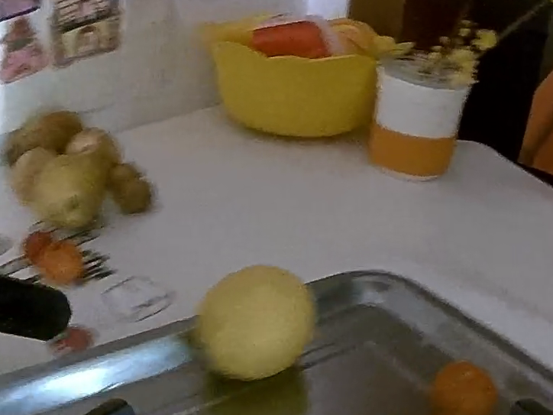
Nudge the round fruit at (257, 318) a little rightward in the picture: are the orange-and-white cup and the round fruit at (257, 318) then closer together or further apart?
Closer together
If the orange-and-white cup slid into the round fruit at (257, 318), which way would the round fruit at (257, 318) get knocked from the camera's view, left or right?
Left
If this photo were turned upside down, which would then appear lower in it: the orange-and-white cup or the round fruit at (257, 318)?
The orange-and-white cup
